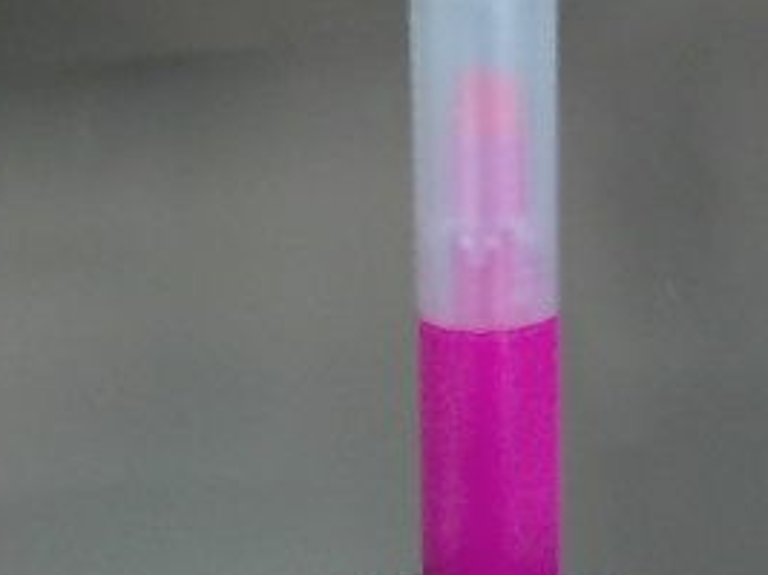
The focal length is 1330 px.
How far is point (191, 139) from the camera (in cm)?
20.1
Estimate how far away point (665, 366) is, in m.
0.205
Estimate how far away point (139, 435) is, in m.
0.222
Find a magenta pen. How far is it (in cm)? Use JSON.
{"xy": [481, 35], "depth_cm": 13.4}
